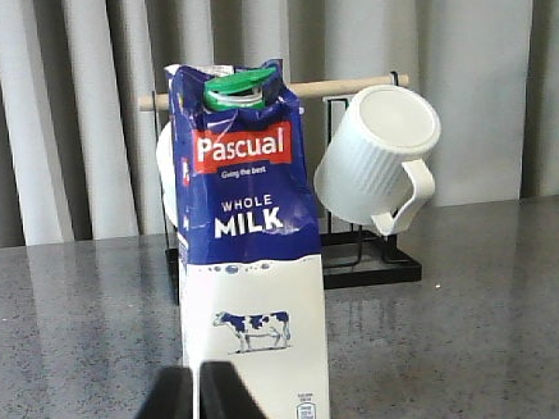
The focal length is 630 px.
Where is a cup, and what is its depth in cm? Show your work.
Location: (374, 177)
Opposite edges: (353, 224), (417, 95)
Size in the image = √((417 − 353)² + (224 − 95)²) = 144 px
True size ≈ 11.7 cm
Distance = focal length × true size ÷ size in the image = 630 × 11.7 ÷ 144 = 51.2 cm
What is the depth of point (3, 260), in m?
0.707
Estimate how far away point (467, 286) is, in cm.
54.3
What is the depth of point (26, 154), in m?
0.736
